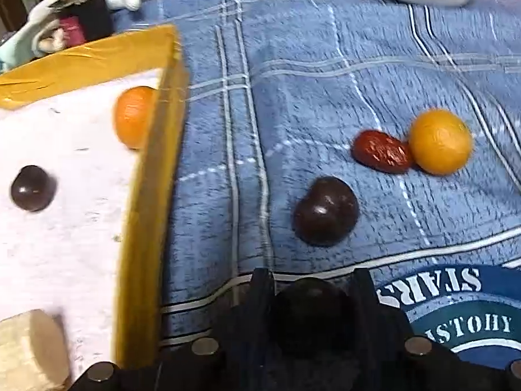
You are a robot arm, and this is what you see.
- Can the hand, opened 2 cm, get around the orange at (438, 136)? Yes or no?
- no
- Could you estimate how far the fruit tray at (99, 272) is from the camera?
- 14.4 cm from the camera.
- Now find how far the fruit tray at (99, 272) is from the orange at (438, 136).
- 17.6 cm or so.
